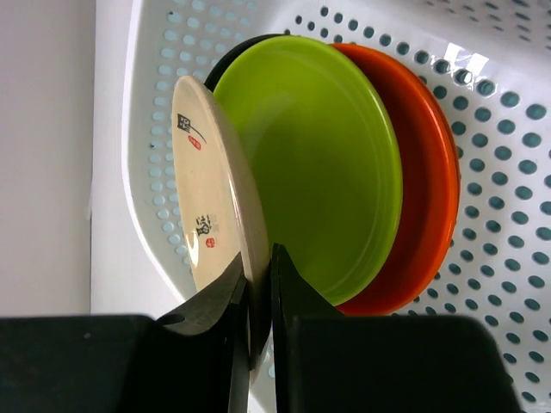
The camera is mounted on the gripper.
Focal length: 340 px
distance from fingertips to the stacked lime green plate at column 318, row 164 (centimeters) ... 5.7
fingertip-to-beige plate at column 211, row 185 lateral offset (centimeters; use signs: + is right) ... -3.0
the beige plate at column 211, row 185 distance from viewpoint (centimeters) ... 18.3
